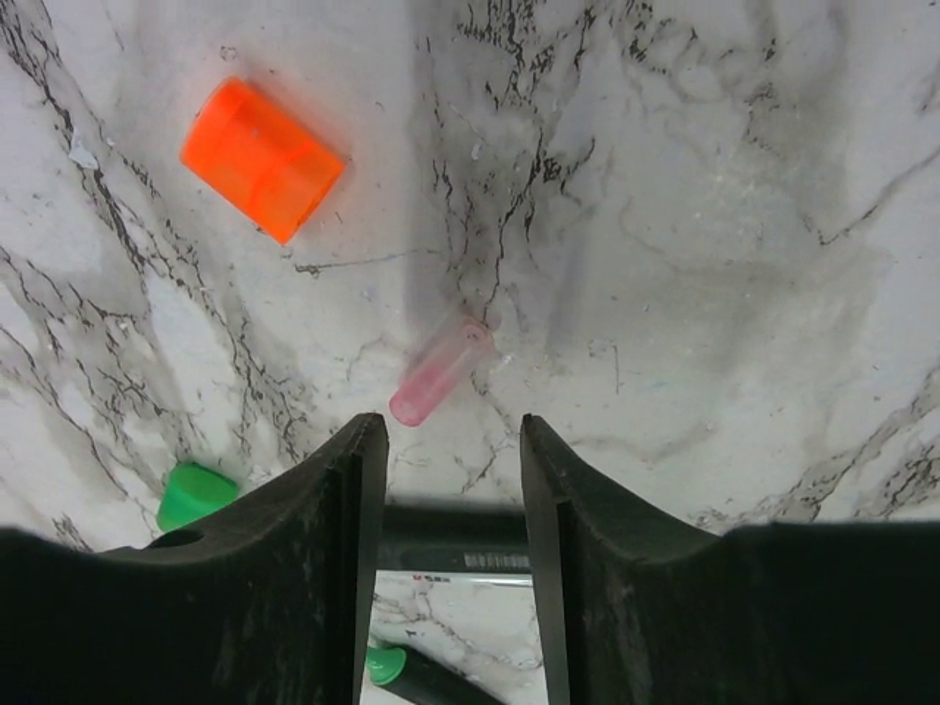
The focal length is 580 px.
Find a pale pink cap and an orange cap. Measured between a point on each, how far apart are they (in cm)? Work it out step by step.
Pale pink cap: at (439, 373), depth: about 17.7 cm
Orange cap: at (263, 159), depth: about 13.1 cm
Difference across the image: about 6.3 cm
Depth difference = 17.7 - 13.1 = 4.6 cm
Distance = sqrt(difference across the image^2 + depth difference^2) = sqrt(6.3^2 + 4.6^2) = 7.8 cm
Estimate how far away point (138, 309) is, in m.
0.181
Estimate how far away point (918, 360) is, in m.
0.149
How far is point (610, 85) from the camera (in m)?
0.123
